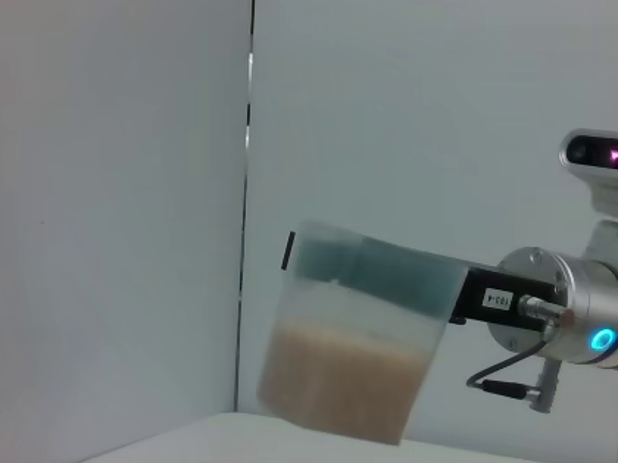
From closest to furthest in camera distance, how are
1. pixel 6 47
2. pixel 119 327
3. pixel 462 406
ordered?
pixel 6 47 < pixel 119 327 < pixel 462 406

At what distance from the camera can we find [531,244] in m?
0.888

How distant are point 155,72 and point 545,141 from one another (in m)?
0.379

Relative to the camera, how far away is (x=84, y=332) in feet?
2.501

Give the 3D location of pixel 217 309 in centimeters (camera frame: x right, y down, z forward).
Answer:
(-9.9, 8.5, 96.4)

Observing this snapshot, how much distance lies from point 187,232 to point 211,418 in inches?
8.10

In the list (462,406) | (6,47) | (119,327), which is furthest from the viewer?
(462,406)

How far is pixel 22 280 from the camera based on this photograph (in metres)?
0.692

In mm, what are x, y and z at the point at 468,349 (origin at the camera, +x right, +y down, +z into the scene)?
(158, 118, 907)

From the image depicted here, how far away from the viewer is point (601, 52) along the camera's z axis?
2.856ft

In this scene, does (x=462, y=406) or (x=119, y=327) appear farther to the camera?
(x=462, y=406)

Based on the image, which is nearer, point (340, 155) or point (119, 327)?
point (119, 327)

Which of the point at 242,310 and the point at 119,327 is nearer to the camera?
the point at 119,327

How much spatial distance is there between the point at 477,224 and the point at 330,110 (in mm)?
201

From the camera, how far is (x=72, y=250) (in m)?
0.745

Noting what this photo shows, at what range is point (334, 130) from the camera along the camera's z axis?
0.972 m

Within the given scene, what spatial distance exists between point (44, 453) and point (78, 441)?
0.043 meters

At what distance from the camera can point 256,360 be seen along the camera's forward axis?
100.0cm

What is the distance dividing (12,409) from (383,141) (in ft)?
1.537

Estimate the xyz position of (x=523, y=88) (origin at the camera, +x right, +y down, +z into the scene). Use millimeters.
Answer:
(207, -139, 896)

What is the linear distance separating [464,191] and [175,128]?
29.5 centimetres

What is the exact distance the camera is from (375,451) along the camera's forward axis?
861 mm

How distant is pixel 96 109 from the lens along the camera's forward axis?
76.9 centimetres
